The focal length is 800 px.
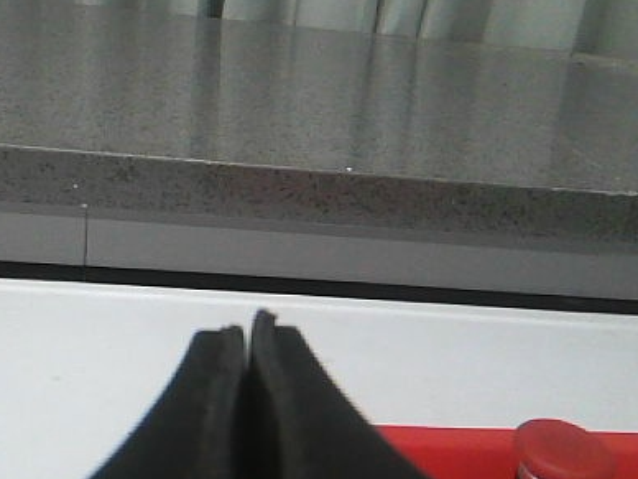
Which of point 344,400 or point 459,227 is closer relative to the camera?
point 344,400

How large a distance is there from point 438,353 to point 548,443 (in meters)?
0.209

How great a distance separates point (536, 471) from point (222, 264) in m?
0.307

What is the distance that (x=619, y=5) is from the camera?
4.230 ft

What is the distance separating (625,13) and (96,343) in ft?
3.559

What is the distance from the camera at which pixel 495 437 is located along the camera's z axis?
1.363ft

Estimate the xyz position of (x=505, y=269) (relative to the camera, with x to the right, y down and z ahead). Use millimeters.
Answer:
(138, 21, 621)

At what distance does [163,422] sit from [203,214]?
47.4cm

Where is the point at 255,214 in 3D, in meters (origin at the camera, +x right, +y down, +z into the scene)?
(-0.044, -0.017, 0.562)

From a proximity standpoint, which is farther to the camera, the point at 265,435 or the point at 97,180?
the point at 97,180

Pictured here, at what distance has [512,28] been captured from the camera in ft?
4.054

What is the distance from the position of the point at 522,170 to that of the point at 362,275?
0.463ft

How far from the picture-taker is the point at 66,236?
0.554 meters

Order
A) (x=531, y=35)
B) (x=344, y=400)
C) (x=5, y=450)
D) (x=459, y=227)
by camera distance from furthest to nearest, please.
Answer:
(x=531, y=35), (x=459, y=227), (x=5, y=450), (x=344, y=400)

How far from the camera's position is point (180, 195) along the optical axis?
0.547 m

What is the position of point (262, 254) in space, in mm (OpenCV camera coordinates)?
(-41, 11, 583)

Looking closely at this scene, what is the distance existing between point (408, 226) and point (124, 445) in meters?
0.507

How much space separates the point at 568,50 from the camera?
1242 mm

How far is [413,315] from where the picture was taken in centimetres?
58.7

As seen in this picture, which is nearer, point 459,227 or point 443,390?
point 443,390

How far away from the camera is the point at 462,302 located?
62.4 cm

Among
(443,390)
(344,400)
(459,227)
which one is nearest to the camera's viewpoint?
(344,400)

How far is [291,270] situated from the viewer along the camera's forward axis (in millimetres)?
594
